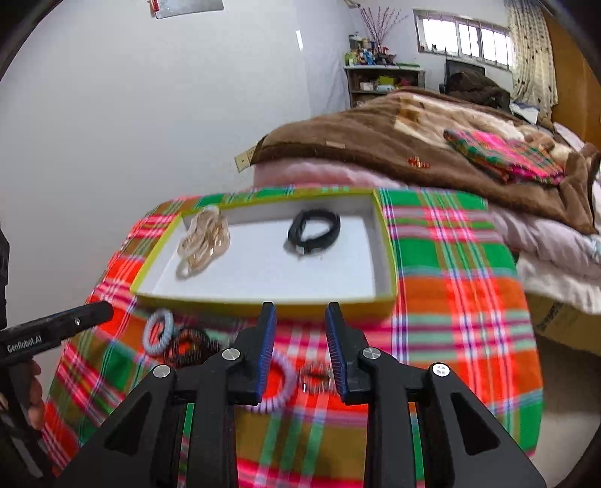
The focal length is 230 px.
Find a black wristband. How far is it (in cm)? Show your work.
Position in the image: (326, 239)
Opposite edges: (288, 231), (339, 231)
Size in the image = 339 - 288 = 51 px
True size ~ 5.5 cm
Depth = focal length * true size / size in the image = 230 * 5.5 / 51 = 24.8 cm
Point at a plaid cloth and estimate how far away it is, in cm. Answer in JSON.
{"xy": [460, 312], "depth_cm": 16.5}
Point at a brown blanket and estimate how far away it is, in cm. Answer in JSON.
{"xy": [376, 136], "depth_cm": 46.7}
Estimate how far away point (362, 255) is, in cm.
23.4
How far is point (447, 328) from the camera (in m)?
0.158
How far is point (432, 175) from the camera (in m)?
0.370
